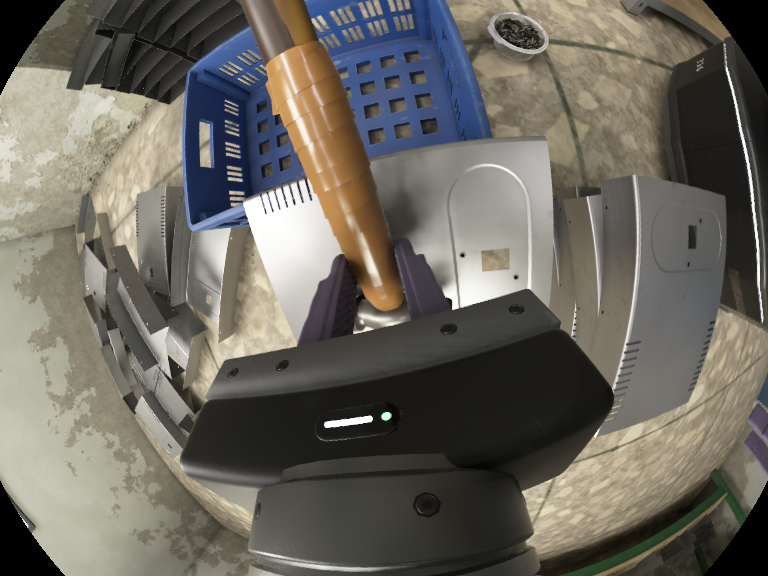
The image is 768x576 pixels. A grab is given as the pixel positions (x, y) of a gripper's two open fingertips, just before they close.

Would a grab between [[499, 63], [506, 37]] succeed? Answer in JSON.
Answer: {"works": true}

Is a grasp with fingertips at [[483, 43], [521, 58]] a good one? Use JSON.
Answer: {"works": false, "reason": "finger_hits_object"}

